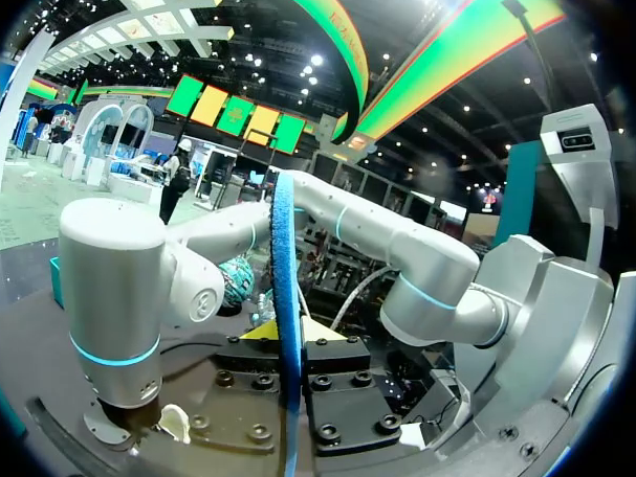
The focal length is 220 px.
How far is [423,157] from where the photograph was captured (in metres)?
6.21

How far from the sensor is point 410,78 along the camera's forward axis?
3.30 m

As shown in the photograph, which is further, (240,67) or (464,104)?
(240,67)

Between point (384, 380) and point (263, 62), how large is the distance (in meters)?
6.97

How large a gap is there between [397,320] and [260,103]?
24.409ft

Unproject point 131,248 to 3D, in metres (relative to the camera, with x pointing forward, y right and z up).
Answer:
(0.101, -0.115, -0.007)

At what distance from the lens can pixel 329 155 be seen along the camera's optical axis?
222.6 centimetres

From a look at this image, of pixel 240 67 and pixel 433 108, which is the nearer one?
pixel 433 108

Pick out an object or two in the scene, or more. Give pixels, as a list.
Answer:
- insole (285,301)

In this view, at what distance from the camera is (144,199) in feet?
13.25

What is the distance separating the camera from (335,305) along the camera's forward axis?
111.84 inches

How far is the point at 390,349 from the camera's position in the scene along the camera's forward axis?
7.950 feet

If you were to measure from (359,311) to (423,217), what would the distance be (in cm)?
157.1

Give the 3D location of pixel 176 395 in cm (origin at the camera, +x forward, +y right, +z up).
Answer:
(33.9, -32.2, -37.3)

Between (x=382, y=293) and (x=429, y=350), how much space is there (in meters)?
1.28

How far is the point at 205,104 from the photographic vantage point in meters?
5.47

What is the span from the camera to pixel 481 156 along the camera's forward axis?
4709 mm

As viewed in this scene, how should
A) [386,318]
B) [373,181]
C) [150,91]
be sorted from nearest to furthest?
[386,318] → [373,181] → [150,91]
